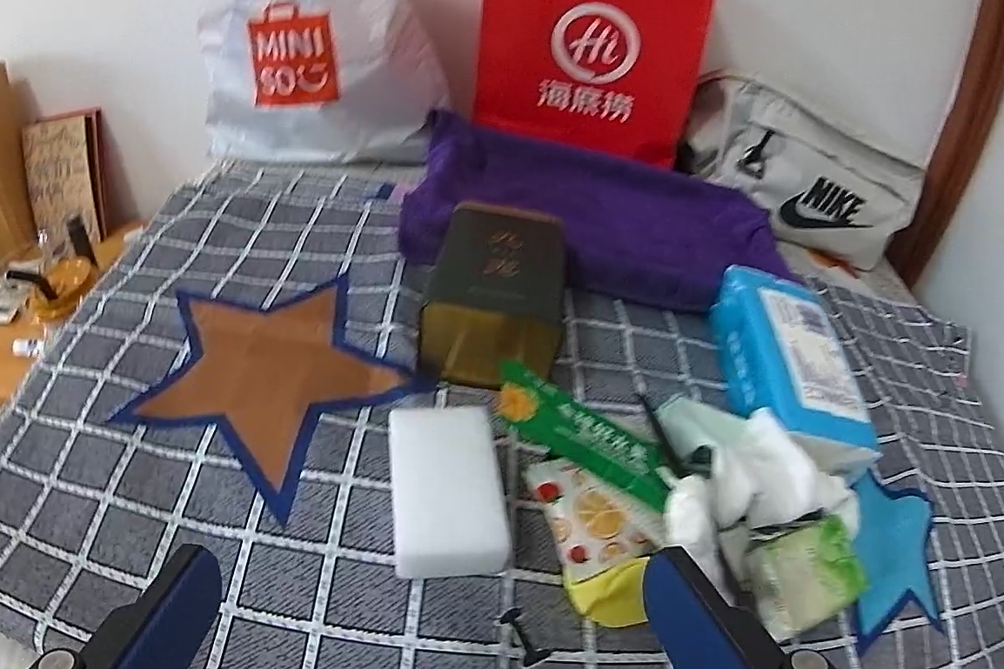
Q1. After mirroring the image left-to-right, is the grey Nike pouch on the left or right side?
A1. Left.

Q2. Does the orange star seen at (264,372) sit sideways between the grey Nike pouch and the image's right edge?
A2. No.

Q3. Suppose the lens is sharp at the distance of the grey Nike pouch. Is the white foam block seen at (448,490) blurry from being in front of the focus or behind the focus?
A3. In front of the focus.

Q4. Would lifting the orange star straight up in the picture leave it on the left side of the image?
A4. Yes.

